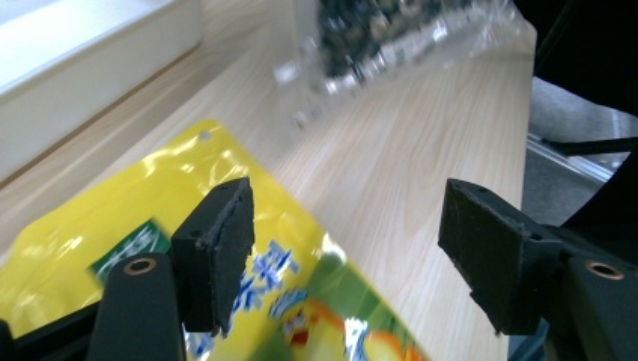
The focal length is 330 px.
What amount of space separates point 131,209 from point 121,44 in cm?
9.1

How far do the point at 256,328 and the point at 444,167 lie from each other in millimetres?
168

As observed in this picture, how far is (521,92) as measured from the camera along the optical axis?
12.01 inches

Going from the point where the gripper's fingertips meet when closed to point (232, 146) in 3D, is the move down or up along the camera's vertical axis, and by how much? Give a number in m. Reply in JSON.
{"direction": "up", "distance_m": 0.027}

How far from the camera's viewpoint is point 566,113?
1.391 meters

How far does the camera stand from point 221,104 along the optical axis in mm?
223

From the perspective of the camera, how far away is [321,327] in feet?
0.461

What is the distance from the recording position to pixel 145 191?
163 millimetres

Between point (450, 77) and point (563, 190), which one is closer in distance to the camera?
point (450, 77)

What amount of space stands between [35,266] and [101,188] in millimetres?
43

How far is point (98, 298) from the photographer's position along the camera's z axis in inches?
5.23

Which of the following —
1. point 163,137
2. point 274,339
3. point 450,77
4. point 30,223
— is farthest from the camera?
point 450,77

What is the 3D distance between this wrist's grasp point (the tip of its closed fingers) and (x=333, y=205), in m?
0.086

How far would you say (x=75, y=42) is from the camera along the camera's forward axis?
0.224 metres

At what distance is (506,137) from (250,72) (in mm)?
211

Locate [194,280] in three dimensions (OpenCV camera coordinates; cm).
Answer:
(-2.6, 2.1, 6.9)

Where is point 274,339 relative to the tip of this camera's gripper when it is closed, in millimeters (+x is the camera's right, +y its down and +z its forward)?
(-28, 58, 21)

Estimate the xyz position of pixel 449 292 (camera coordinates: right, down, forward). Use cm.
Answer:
(7.4, 6.3, 18.4)

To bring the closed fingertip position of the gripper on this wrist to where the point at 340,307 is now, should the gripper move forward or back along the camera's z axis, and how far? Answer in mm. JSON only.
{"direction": "forward", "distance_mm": 35}

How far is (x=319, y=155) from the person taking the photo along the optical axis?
0.217m

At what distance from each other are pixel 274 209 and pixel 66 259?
0.307ft

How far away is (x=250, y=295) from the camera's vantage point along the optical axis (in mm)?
143

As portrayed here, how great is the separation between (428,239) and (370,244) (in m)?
0.038

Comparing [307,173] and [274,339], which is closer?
[274,339]

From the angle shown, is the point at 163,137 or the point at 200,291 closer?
the point at 200,291

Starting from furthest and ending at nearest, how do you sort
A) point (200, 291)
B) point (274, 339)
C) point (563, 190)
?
point (563, 190) → point (274, 339) → point (200, 291)

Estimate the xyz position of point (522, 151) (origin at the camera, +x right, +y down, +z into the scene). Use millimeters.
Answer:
(164, -24, 262)
